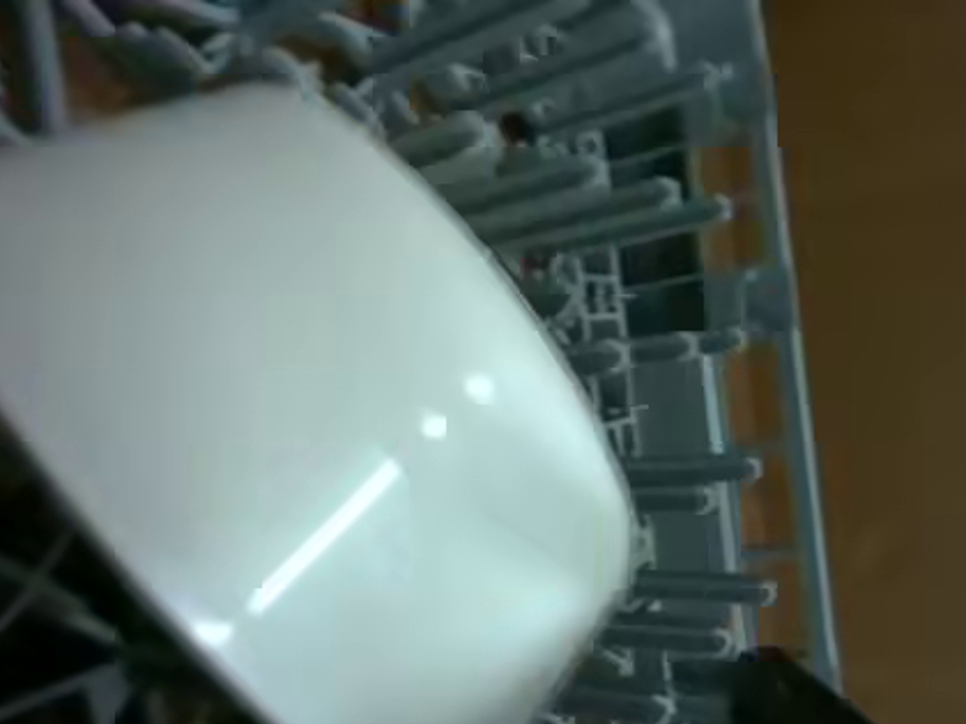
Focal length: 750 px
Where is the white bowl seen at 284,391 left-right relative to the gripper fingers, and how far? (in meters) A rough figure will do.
0.03 m left

